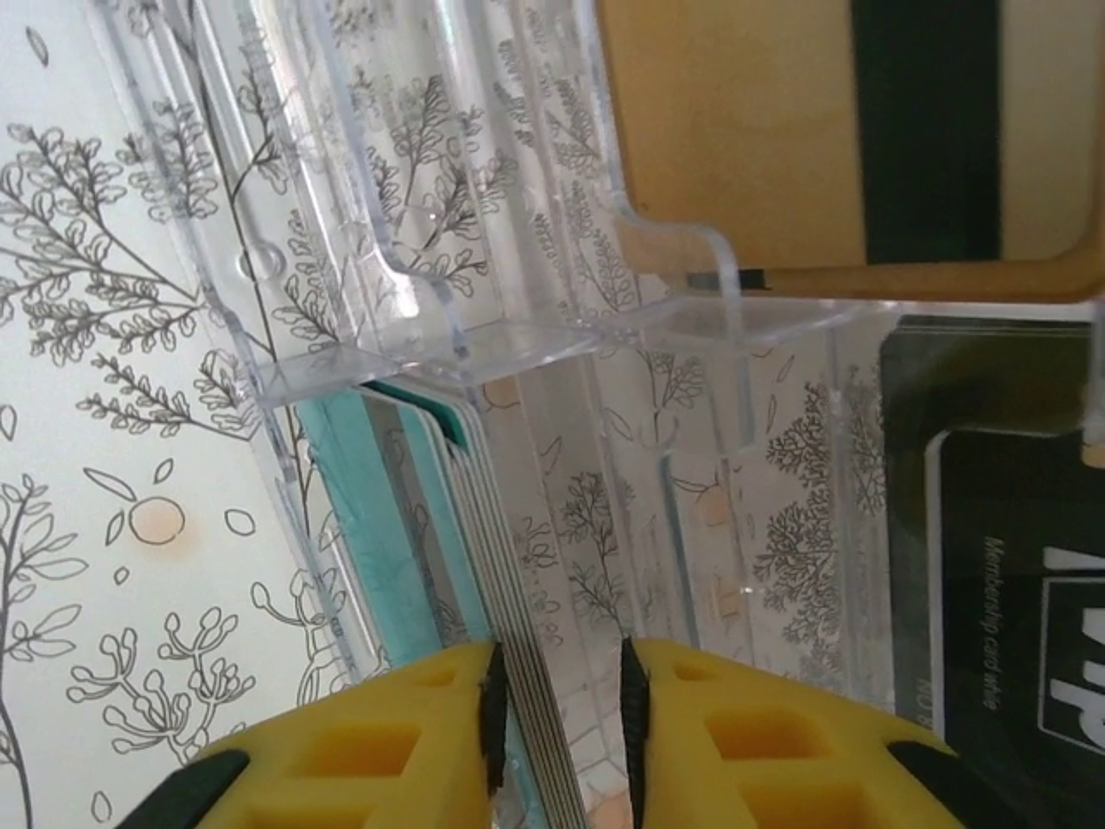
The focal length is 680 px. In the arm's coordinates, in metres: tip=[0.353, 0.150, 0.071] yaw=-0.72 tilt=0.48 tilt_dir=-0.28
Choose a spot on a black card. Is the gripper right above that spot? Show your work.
Black card: at (1019, 501)
Going straight down, the gripper lands at: (546, 647)
Offset right in the image ≈ 0.044 m
Offset up in the image ≈ 0.027 m
Image right, in the arm's axes = (cos(yaw), sin(yaw)) = (cos(-0.72), sin(-0.72)) = (0.752, -0.659)
Image up, in the arm's axes = (-sin(yaw), cos(yaw)) = (0.659, 0.752)
Move = offset right × image right + offset up × image up = 0.044 × (0.752, -0.659) + 0.027 × (0.659, 0.752) = (0.051, -0.009) m
New position = tip + move = (0.353, 0.150) + (0.051, -0.009) = (0.404, 0.141) m
Distance to move = √(0.051² + (-0.009)²) = 0.052 m
Lined up (within 0.02 m)? 0.052 ≥ 0.02, so no
